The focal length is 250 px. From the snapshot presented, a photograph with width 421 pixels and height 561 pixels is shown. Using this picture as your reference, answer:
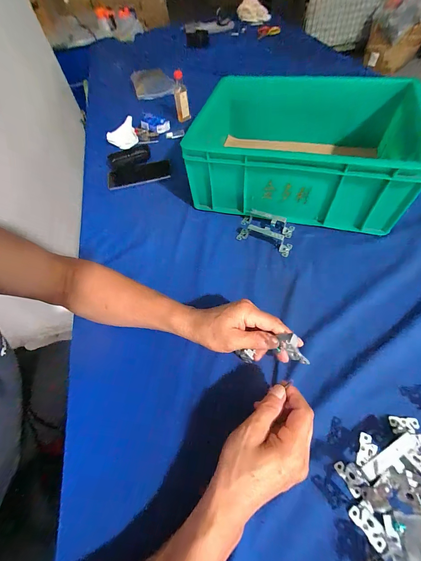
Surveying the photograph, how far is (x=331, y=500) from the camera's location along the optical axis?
0.893 feet

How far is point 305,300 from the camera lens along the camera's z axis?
16.22 inches

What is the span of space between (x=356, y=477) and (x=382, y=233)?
0.39 metres

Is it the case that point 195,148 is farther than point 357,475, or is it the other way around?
point 195,148

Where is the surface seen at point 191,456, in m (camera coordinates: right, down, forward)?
(-0.025, 0.231, 0.321)

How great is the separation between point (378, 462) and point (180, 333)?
0.27m

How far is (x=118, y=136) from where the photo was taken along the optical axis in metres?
0.66

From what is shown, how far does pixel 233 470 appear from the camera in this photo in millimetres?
237

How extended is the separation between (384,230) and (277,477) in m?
0.44

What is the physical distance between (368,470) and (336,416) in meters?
0.06

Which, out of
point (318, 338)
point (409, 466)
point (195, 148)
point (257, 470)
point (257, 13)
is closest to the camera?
point (257, 470)

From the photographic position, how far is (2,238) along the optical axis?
300 mm

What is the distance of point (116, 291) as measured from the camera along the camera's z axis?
363 millimetres

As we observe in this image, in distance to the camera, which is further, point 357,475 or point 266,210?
point 266,210

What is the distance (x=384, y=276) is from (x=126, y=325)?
44.0 cm

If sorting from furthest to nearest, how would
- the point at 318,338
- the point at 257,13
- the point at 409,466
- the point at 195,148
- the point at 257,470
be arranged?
the point at 257,13, the point at 195,148, the point at 318,338, the point at 409,466, the point at 257,470

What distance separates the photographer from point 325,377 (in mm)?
343

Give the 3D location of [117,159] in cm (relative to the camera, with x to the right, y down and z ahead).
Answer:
(-24.2, -31.3, 63.7)

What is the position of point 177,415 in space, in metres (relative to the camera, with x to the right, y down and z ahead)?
(-0.047, 0.193, 0.351)

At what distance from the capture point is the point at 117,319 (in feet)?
1.25

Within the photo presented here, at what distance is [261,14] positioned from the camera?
1092mm

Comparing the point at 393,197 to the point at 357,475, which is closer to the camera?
the point at 357,475

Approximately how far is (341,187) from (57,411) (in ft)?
2.11
